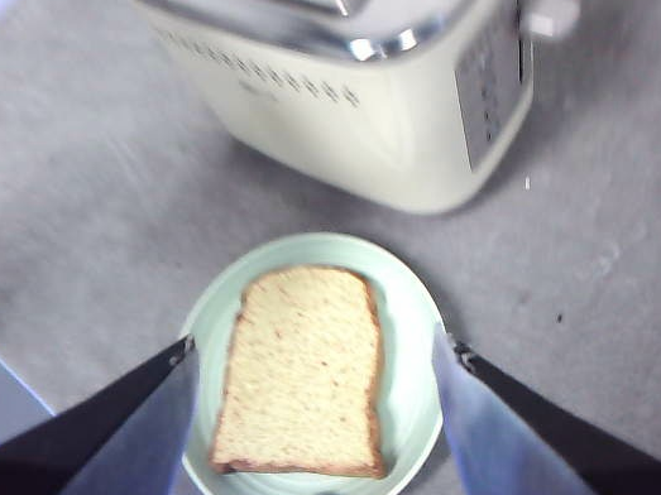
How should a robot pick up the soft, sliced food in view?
It should grip the slice of bread gently by its edges so that it doesn't get squashed or torn.

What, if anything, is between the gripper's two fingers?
A pale green plate with a slice of bread on it is between the open fingers, though it isn't clear whether they are touching it.

what's the real distance the spot at pixel (276, 294) to the spot at pixel (365, 118)
Round it.
roughly 15 centimetres

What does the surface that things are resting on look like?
It is a grey, slightly mottled surface, like a countertop.

Now find how far the spot at pixel (609, 97) is from the spot at pixel (369, 41). Round it.
Estimated: 25 centimetres.

